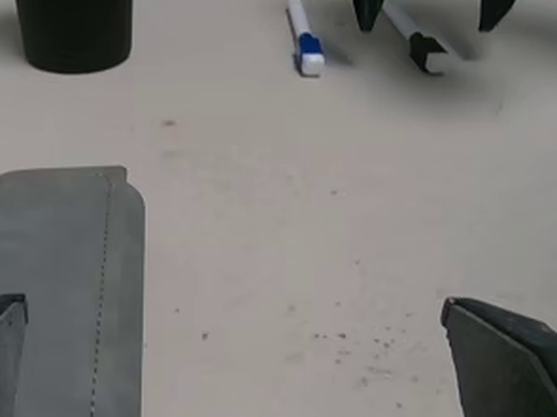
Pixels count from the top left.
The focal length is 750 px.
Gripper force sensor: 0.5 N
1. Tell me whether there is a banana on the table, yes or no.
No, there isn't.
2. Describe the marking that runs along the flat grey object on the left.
A dark dashed line, like stitching, runs along it near its right edge.
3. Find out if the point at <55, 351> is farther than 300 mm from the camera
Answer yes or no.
No.
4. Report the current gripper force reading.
The gripper force sensor reads 0.5 N.
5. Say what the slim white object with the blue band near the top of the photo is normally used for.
Probably writing or drawing
